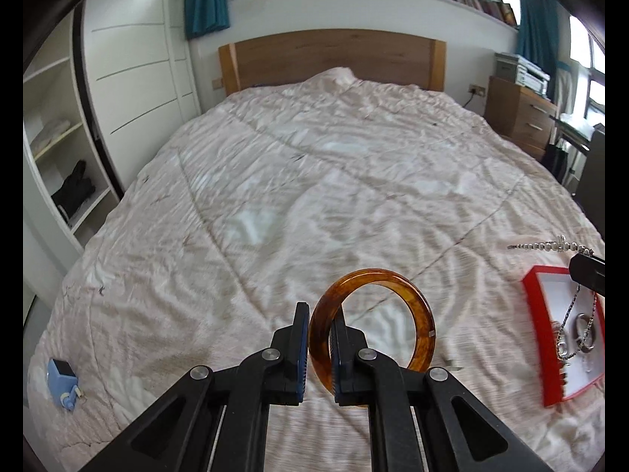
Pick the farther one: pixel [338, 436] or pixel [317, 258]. pixel [317, 258]
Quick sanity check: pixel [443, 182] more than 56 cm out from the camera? no
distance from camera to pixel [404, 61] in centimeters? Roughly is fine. 115 cm
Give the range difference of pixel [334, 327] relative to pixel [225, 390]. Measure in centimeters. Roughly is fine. 4 cm
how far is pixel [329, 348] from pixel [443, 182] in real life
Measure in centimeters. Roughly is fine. 46 cm
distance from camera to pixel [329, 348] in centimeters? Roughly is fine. 10 cm
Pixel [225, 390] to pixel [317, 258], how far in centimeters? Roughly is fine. 25 cm
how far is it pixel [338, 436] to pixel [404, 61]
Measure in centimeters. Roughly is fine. 181 cm
